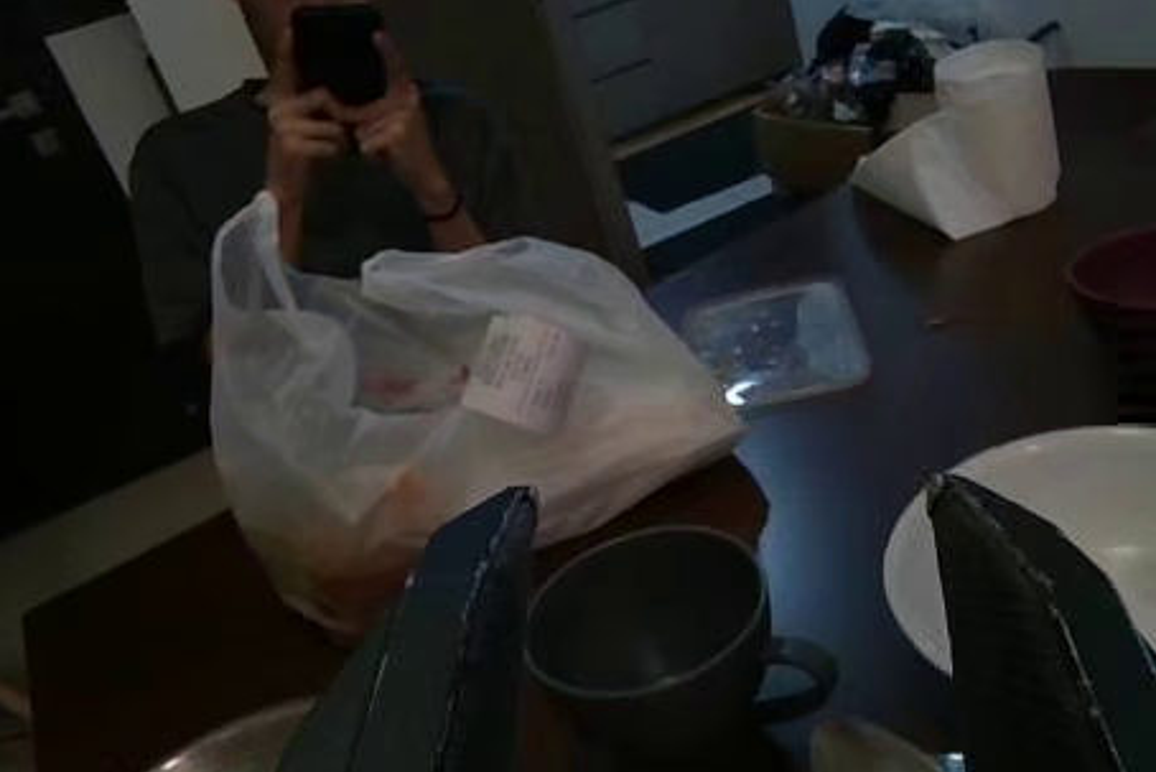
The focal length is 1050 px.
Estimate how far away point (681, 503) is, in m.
0.557
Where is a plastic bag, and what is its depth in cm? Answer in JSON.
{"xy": [350, 447], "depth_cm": 51.1}
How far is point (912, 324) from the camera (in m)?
0.669
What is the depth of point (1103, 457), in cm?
43.4
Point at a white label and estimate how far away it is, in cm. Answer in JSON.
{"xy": [530, 365], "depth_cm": 52.3}
